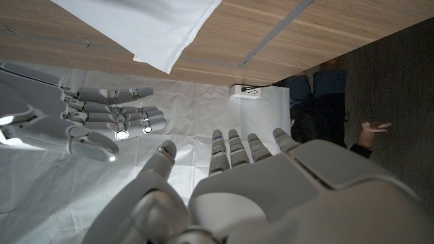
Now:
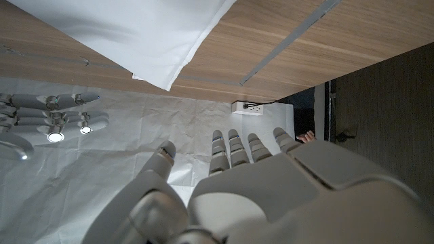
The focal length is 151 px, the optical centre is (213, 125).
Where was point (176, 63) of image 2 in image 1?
[178, 44]
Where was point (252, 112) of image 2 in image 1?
[250, 95]
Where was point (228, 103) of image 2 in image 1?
[227, 86]
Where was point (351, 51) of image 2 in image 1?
[344, 32]
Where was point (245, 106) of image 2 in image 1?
[243, 89]
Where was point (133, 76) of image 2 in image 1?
[135, 59]
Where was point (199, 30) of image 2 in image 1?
[202, 9]
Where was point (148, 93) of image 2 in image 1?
[147, 77]
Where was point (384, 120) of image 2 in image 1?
[376, 104]
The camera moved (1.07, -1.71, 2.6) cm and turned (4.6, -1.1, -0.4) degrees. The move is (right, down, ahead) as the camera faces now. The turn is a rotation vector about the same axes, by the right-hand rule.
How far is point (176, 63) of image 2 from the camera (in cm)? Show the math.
Same point in image 1: (178, 44)
Lens distortion: small, but non-square pixels can throw off triangulation
Depth by eye ≈ 36.7 cm
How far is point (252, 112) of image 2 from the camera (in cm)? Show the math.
Same point in image 1: (250, 95)
Lens distortion: small
Without the rotation = (250, 95) rotated by (-4.6, 1.1, 0.4) degrees = (253, 108)
Disparity in y = 108 - 112 = -4 px, too small to triangulate
Depth by eye ≈ 72.6 cm
